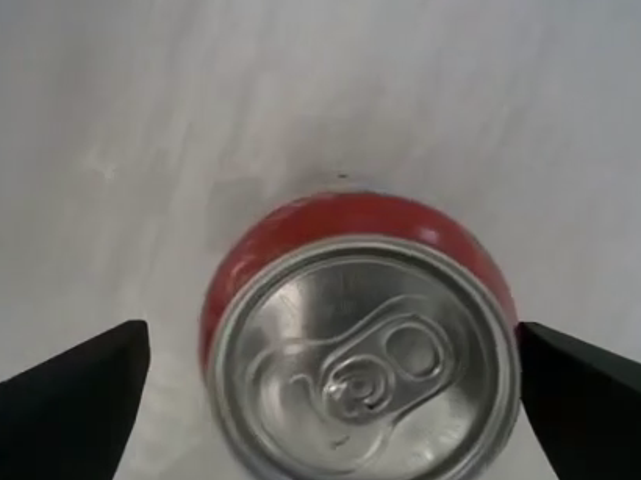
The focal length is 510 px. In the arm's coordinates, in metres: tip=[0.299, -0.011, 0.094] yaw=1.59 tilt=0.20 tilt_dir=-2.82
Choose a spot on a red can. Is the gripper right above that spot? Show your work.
Red can: at (360, 382)
Where the gripper would land: (312, 346)
Gap right in the image: about 0.010 m
Gap up in the image: about -0.003 m
Image right, in the arm's axes = (cos(yaw), sin(yaw)) = (cos(1.59), sin(1.59)) = (-0.019, 1.000)
Image up, in the arm's axes = (-sin(yaw), cos(yaw)) = (-1.000, -0.019)
Move = gap right * image right + gap up * image up = 0.010 * (-0.019, 1.000) + (-0.003) * (-1.000, -0.019) = (0.003, 0.010) m
Target = tip + move = (0.299, -0.011) + (0.003, 0.010) = (0.302, -0.001) m
Distance to move = sqrt(0.003^2 + 0.010^2) = 0.010 m
Lined up (within 0.02 m)? 0.010 < 0.02, so yes
